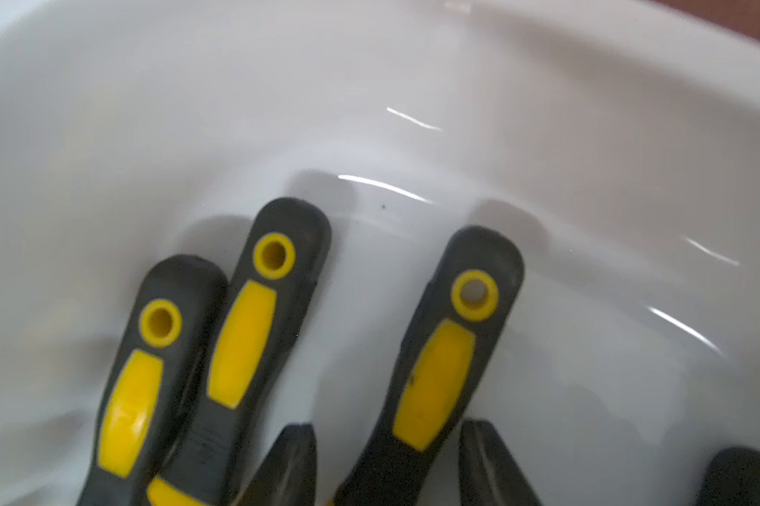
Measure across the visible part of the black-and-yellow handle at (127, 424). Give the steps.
Actual size ≈ 1.4 cm
Opposite edges: (98, 414), (168, 439)
Size in pixels = sqrt((168 - 98)^2 + (439 - 414)^2) = 74 px
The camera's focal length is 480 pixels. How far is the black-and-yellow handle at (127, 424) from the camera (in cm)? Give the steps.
Depth = focal length * actual size / size in pixels = 480 * 1.4 / 74 = 9.1 cm
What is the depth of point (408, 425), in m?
0.086
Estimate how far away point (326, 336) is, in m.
0.100
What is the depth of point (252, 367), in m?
0.091
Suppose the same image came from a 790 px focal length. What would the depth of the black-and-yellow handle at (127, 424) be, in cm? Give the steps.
Depth = focal length * actual size / size in pixels = 790 * 1.4 / 74 = 14.9 cm
